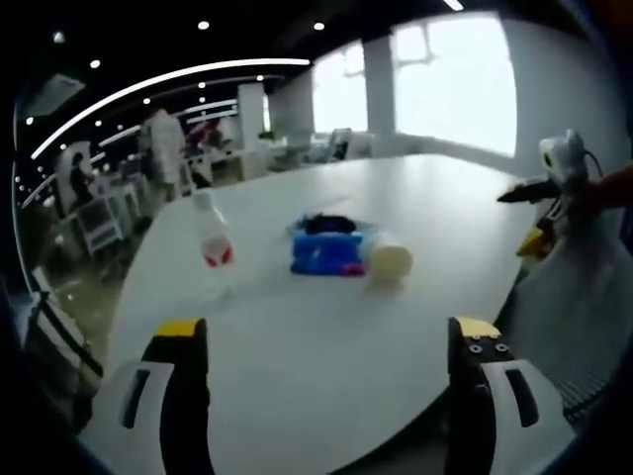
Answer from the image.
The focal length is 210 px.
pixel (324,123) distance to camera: 13.1 feet
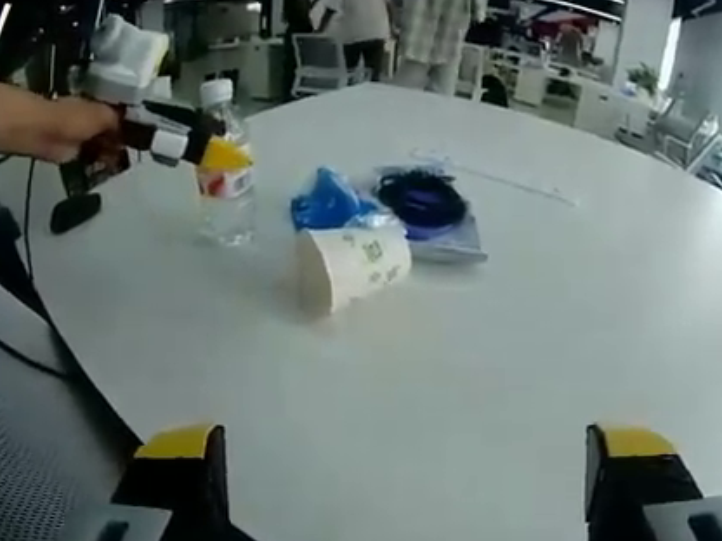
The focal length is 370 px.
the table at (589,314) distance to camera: 1.0 feet
